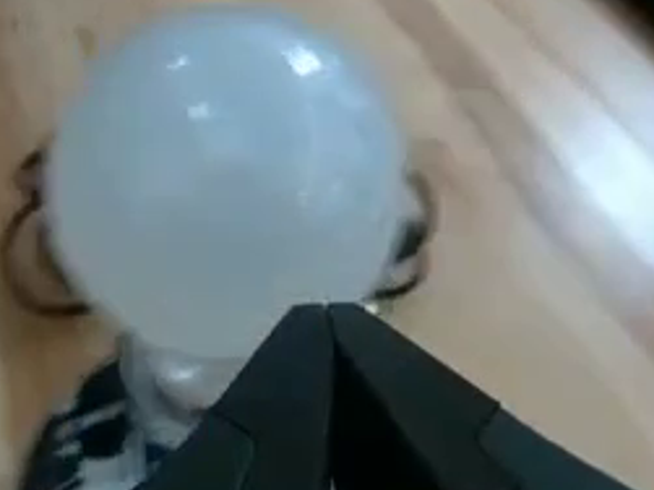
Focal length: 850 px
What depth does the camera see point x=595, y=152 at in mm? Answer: I'd say 363 mm.
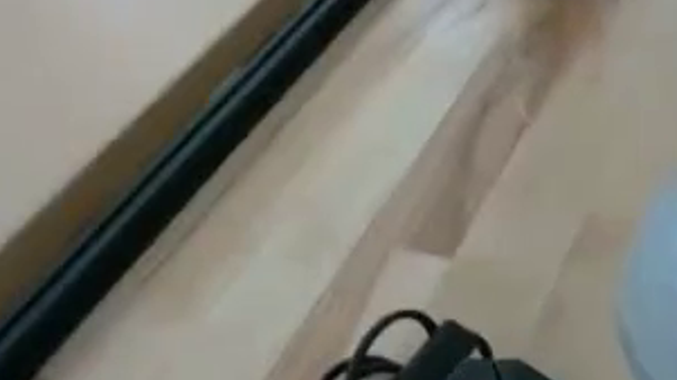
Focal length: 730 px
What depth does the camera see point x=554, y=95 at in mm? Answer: I'd say 365 mm.
